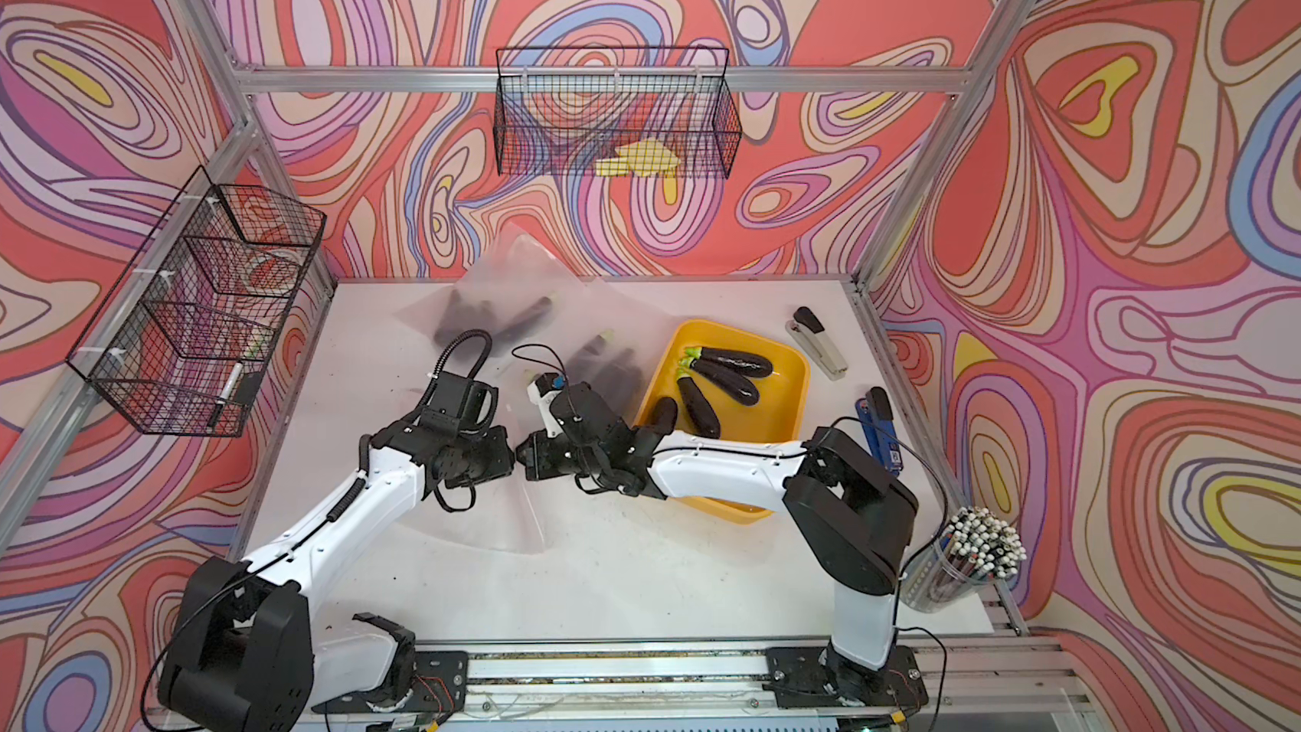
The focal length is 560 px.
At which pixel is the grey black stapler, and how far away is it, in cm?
(802, 328), 110.2 cm
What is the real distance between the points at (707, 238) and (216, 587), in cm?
102.0
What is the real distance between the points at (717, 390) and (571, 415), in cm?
43.6
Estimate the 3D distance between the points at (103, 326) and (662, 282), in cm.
96.3
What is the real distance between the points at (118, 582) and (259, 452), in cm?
32.9
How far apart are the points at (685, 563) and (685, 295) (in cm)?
56.5
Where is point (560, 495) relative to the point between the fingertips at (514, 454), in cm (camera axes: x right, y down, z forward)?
7.1, 8.0, 5.8
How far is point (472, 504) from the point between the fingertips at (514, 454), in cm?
15.1
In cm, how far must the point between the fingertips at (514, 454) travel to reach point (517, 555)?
15.4
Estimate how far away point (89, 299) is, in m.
0.655
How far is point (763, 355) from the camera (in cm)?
104.9
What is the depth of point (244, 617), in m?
0.455
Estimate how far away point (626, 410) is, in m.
1.021
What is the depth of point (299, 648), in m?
0.419
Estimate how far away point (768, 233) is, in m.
1.183
